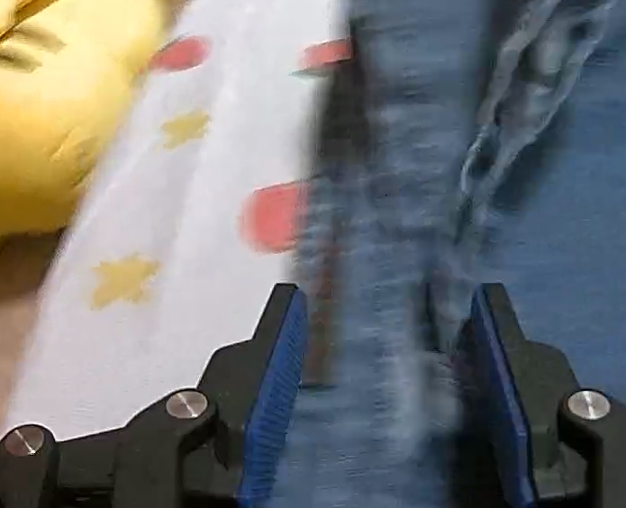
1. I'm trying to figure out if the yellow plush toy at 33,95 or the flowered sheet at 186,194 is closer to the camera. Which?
The flowered sheet.
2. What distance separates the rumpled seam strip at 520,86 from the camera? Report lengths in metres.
0.147 m.
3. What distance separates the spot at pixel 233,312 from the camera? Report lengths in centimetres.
16.8 cm.
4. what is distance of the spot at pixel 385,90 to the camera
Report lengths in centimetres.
17.8 cm.
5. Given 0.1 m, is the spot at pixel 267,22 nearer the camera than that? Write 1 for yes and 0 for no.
0
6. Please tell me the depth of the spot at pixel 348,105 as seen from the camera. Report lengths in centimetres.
19.8 cm.
